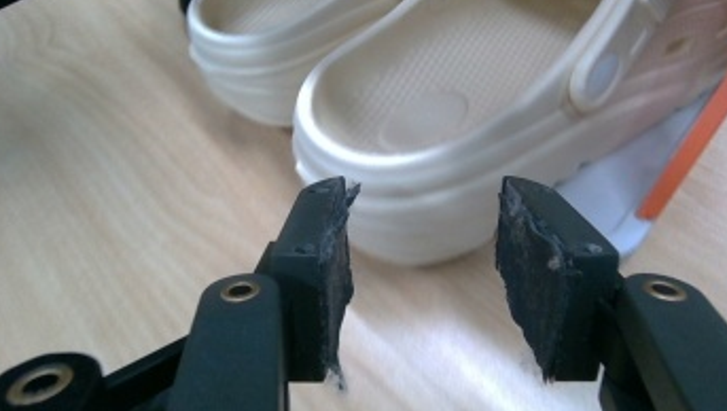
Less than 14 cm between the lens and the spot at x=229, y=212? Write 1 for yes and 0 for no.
0
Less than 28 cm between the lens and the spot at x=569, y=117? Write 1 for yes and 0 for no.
1
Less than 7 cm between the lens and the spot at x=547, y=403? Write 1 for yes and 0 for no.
0
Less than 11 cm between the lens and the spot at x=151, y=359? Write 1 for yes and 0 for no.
1
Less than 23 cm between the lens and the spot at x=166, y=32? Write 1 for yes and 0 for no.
0
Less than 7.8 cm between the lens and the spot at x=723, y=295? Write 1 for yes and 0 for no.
0
